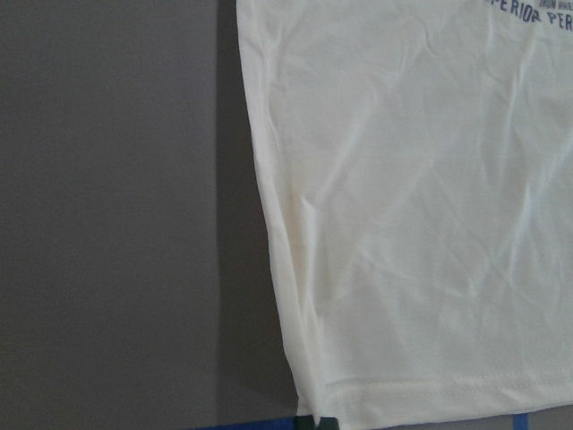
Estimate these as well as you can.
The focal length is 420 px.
Input: What's the camera-distance offset of the point at [458, 119] beyond the point at [239, 241], in centimeters?
Output: Around 3.5 cm deeper.
Input: In this picture, how far from the camera is the point at [193, 109], in centimeters?
Output: The depth is 20.3 cm.
Input: I want the one farther from the camera, the point at [234, 68] or the point at [490, 196].
Output: The point at [490, 196], it's more distant.
Input: How much distance lies between the point at [193, 109] and the point at [124, 269], point to point, in centimeters?
Output: I get 8.2 cm.
Input: How far is the point at [358, 238] from me, looking through this camera, in centimeters?
Output: That's 21.8 cm.
